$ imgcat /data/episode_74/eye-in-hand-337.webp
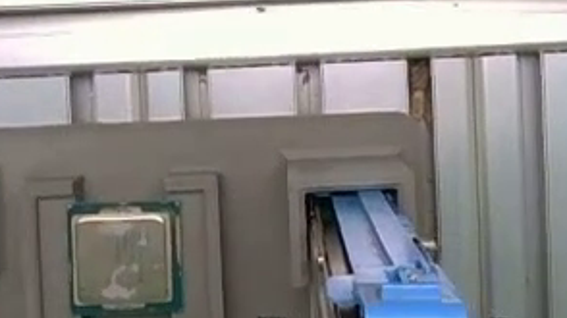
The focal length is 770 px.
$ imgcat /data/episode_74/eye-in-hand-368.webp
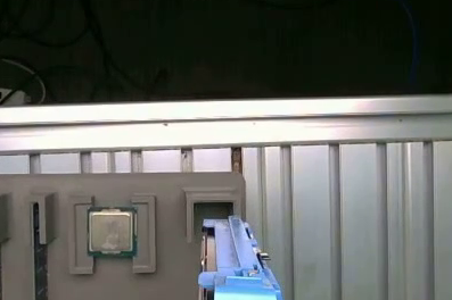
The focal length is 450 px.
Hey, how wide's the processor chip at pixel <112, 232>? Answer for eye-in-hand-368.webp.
0.036 m

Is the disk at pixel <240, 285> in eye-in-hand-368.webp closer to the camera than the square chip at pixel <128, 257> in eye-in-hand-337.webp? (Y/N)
Y

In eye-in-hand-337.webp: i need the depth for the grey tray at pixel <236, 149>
0.263 m

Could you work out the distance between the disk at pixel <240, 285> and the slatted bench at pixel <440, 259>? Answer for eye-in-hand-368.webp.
0.307 m

